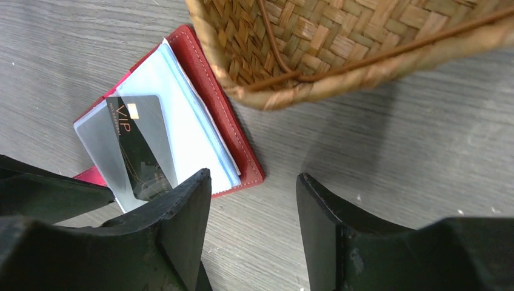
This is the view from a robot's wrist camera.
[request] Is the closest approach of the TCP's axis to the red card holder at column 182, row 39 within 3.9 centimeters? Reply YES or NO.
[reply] NO
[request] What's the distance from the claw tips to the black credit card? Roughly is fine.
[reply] Around 10 centimeters
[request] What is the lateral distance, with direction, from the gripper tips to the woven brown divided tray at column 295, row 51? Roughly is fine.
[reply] Right by 2 centimeters
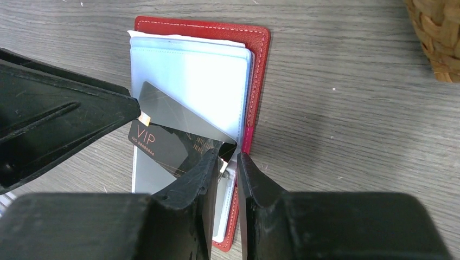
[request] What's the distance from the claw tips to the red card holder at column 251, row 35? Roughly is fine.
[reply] Around 7 centimeters
